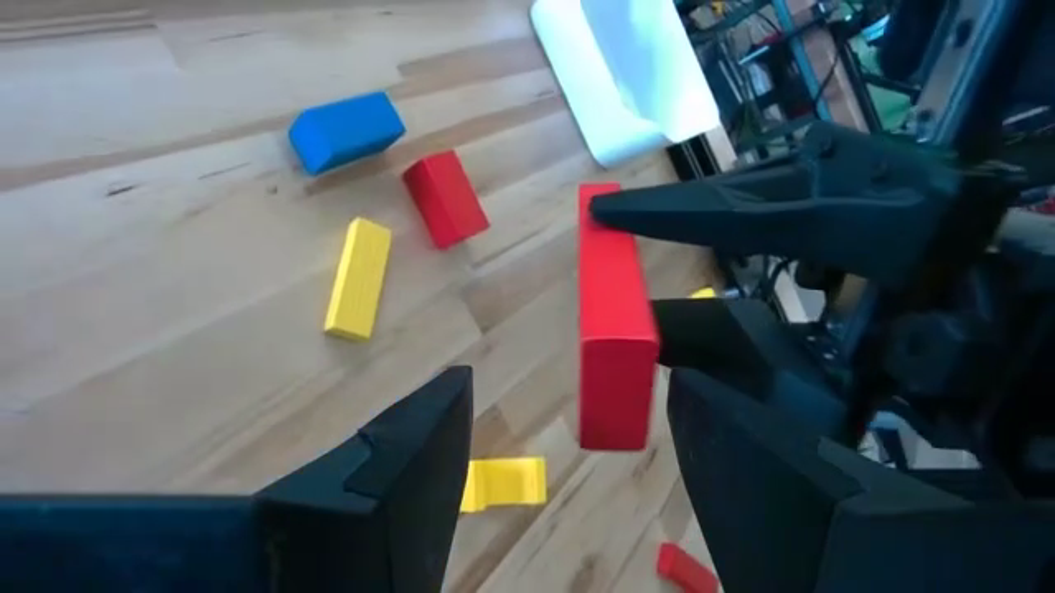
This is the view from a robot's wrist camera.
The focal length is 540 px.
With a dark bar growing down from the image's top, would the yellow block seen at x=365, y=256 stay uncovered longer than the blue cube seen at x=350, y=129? yes
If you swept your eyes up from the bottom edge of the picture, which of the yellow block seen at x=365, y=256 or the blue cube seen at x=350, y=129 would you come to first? the yellow block
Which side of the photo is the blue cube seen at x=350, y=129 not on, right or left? right
